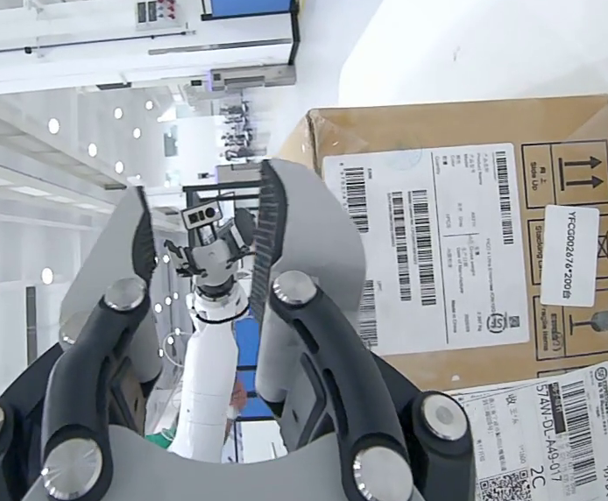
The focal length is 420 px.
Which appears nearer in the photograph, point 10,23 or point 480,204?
point 480,204

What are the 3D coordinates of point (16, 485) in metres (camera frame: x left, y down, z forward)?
(0.043, 0.035, 0.061)

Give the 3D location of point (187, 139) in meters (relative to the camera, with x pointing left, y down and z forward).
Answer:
(1.614, -1.420, 5.336)

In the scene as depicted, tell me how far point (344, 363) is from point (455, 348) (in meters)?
0.165

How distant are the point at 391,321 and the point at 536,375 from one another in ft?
0.266

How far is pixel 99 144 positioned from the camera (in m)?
5.264

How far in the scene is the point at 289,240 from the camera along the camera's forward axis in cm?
9.2

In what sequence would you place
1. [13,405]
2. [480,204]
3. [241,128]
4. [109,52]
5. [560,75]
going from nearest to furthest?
1. [13,405]
2. [480,204]
3. [560,75]
4. [109,52]
5. [241,128]

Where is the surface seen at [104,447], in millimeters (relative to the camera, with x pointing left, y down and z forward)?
(28, 28, 60)

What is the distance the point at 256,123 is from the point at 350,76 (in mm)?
4898

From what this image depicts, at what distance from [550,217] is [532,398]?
9.1cm

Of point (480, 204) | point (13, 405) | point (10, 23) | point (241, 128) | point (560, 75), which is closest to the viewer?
point (13, 405)

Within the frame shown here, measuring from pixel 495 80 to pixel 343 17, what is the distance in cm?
334.2

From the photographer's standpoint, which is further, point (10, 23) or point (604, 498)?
point (10, 23)

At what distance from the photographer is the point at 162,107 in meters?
5.343

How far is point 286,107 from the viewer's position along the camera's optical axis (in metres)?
5.375

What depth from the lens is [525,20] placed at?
27.9 centimetres

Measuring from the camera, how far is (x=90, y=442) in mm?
59

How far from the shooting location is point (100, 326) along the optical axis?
7.7cm

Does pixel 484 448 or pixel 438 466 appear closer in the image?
pixel 438 466

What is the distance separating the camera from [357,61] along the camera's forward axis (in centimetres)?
67.6

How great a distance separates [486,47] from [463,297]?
0.218 metres

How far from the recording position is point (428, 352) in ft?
0.735
